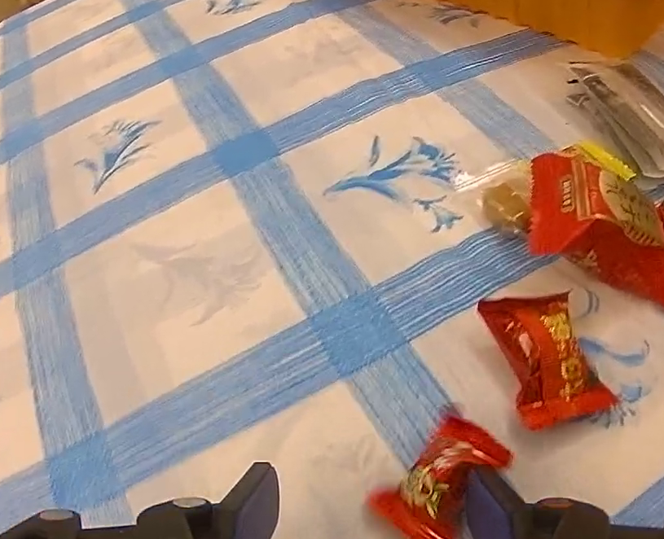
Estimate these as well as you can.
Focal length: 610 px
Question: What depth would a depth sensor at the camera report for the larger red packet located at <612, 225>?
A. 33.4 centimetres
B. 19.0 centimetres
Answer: B.

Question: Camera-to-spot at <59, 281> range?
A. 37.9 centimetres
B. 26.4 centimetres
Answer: B.

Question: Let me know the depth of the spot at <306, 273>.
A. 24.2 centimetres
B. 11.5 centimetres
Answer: A.

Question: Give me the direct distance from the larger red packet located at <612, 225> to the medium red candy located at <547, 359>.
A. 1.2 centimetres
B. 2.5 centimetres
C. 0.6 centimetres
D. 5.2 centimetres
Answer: D.

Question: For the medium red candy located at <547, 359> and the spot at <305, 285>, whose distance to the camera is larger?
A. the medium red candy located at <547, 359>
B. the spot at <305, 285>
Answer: B.

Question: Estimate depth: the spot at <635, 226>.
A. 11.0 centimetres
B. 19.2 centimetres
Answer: B.

